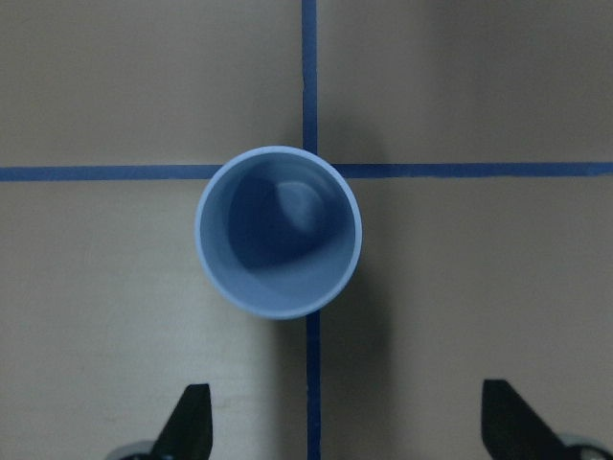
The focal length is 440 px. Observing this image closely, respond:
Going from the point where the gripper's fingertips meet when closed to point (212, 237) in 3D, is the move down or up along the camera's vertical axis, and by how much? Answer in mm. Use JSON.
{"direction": "up", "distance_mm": 54}

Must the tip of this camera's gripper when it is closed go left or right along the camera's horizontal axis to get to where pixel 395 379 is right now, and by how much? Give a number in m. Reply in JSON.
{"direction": "right", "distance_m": 0.043}

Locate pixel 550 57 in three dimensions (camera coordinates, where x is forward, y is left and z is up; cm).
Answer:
(27.5, -14.9, 10.7)

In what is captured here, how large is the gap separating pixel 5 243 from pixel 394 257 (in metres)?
0.249

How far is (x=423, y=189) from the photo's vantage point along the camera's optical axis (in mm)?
280

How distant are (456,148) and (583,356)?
0.527 ft

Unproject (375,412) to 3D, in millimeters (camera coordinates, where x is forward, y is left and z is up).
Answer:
(292, -43, -121)

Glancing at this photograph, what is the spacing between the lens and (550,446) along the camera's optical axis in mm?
109

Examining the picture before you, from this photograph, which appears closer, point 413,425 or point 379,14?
point 379,14

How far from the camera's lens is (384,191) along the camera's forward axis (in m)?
0.280

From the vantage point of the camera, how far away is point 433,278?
285 millimetres

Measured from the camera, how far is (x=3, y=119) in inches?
10.92

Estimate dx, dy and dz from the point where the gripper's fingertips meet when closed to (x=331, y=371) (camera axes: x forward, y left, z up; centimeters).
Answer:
(13.0, -0.2, -3.5)

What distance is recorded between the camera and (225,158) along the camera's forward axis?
27.9 cm

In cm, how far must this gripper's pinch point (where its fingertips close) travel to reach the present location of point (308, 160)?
10.9

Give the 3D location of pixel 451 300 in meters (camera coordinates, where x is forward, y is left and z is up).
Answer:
(0.286, -0.091, -0.046)

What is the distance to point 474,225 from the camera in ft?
0.927

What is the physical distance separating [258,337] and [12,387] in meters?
0.165

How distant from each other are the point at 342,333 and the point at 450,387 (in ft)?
0.262

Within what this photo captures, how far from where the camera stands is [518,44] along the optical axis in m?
0.274

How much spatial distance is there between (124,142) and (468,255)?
0.229 metres

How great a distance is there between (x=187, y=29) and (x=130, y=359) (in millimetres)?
213

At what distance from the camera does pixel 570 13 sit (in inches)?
10.75
